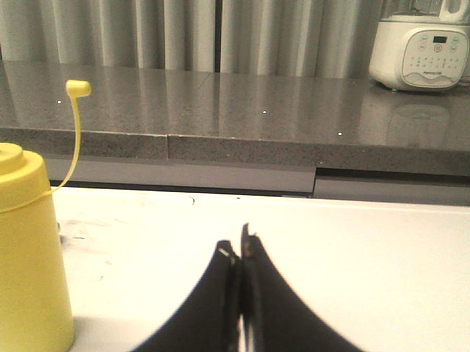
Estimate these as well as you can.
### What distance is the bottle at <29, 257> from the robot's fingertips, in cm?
19.4 cm

